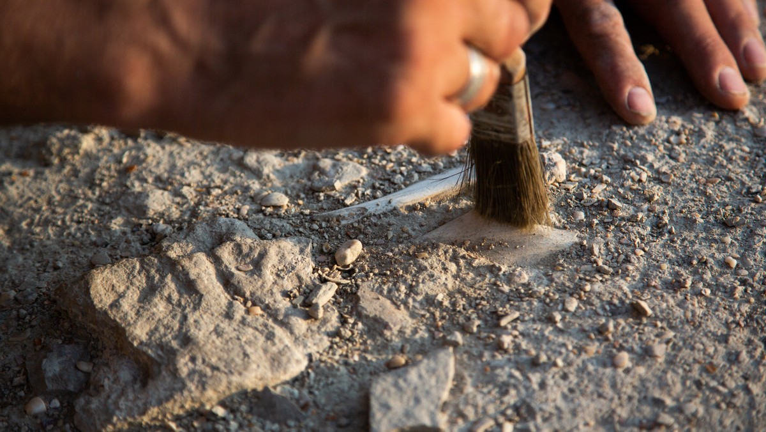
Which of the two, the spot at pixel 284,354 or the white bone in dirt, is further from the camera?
the white bone in dirt
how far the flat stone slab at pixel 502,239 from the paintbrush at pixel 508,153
3.4 centimeters
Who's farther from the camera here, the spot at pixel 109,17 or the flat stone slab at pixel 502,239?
the flat stone slab at pixel 502,239
